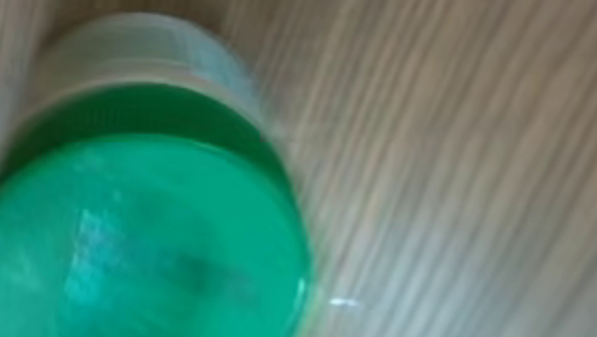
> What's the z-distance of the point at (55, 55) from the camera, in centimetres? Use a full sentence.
From where the picture was taken, the point at (55, 55) is about 17.0 centimetres away.
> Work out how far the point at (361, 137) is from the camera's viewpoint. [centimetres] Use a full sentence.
Measured from the camera, the point at (361, 137) is 21.2 centimetres away.
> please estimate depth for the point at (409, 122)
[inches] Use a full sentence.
Looking through the camera, the point at (409, 122) is about 8.4 inches away.
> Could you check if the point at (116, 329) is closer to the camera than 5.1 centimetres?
no
